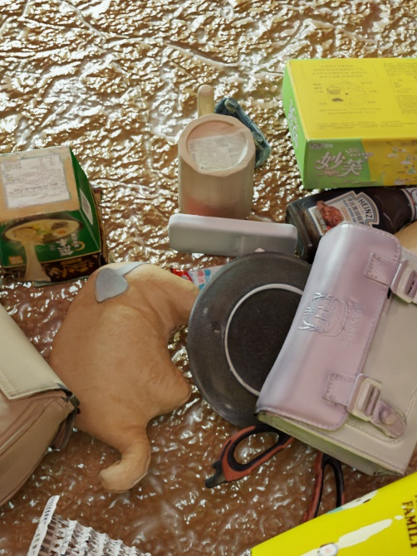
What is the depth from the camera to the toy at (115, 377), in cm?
71.9
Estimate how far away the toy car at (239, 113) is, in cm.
88.1
